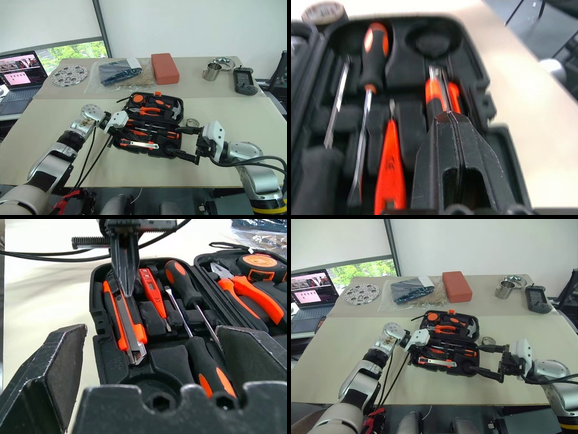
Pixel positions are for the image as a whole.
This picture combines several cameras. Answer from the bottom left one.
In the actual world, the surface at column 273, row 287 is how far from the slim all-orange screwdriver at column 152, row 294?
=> 0.155 m
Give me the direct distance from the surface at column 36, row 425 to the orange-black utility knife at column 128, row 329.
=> 0.154 m
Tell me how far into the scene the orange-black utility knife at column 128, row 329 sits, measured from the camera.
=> 0.209 m
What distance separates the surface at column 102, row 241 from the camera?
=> 0.243 m
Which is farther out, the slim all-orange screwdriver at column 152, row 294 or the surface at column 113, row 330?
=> The slim all-orange screwdriver at column 152, row 294
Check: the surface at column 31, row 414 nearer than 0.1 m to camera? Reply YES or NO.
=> YES
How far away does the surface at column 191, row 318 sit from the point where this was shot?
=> 0.229 m
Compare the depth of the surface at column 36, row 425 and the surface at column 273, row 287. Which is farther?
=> The surface at column 273, row 287
